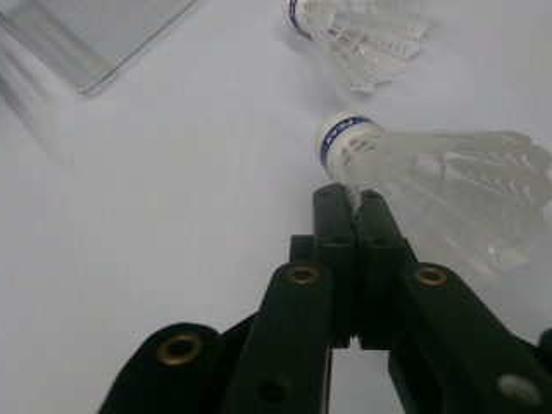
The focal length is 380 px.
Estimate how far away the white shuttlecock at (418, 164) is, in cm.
14.1
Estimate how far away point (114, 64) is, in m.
0.253
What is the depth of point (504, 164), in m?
0.129
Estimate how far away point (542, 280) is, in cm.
14.2
